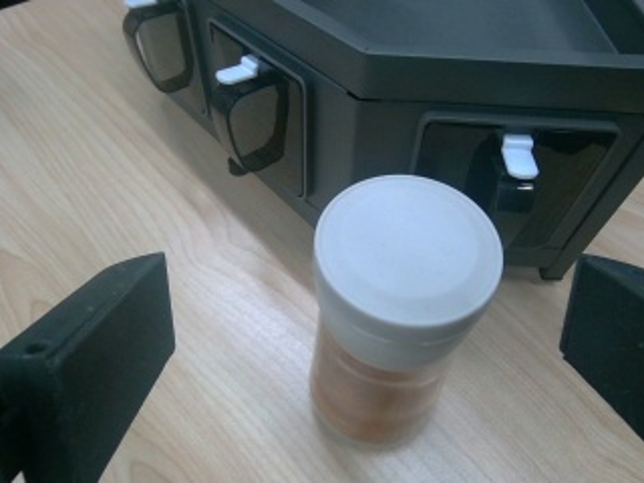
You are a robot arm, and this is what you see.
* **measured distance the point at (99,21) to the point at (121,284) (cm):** 55
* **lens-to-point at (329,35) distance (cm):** 19
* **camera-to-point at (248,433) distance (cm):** 24
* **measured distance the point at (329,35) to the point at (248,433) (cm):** 21
